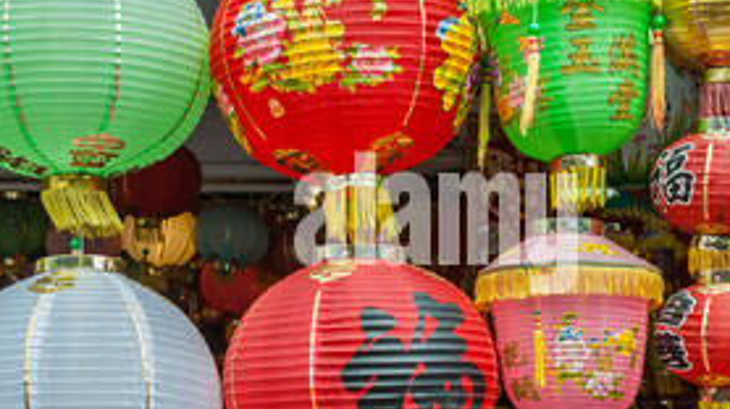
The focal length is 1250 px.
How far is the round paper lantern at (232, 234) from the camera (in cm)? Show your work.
Edges: (195, 233), (270, 233)
Real span ≈ 27.9 cm
Span in the image = 270 − 195 = 75 px
Distance from the camera = focal length × real span ÷ span in the image = 1250 × 27.9 ÷ 75 = 465.0 cm
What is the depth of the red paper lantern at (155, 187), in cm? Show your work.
Edges: (114, 207), (200, 167)
Real span ≈ 30.7 cm
Span in the image = √((200 − 114)² + (207 − 167)²) = 95 px
Distance from the camera = focal length × real span ÷ span in the image = 1250 × 30.7 ÷ 95 = 403.9 cm
